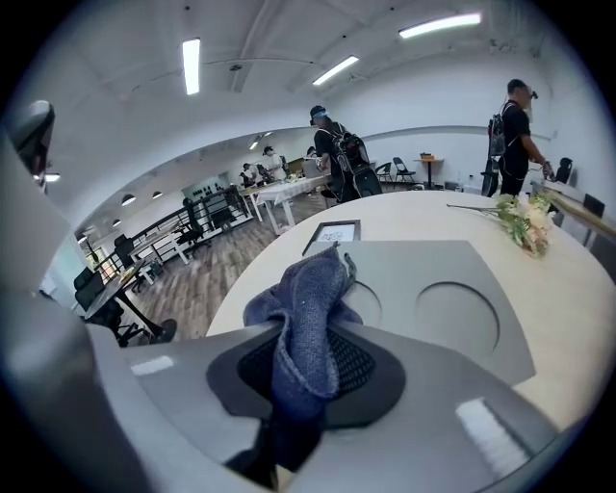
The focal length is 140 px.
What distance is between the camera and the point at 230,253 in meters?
2.254

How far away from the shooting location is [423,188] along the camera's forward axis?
233.1cm

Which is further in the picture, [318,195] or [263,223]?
[318,195]

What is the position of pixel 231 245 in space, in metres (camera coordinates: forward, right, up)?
(2.565, -1.452, 0.006)

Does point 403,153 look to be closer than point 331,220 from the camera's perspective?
No

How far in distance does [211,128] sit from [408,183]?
5314 millimetres

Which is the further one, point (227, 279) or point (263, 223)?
point (263, 223)

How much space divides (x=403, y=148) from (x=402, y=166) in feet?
1.575

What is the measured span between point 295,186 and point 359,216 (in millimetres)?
1284

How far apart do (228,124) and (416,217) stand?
430.8cm

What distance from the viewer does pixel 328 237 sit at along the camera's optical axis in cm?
34.7

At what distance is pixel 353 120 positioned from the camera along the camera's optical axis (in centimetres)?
350.2

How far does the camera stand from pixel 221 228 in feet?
10.437

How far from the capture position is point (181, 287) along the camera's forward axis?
1662 mm

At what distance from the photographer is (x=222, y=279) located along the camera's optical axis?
165.7 cm

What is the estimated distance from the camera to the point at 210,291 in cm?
149.4

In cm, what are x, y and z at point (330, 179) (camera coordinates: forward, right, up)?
(178.2, 29.9, 86.2)

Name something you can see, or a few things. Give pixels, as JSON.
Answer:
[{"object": "cloth", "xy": [308, 299]}, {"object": "box", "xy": [452, 290]}]
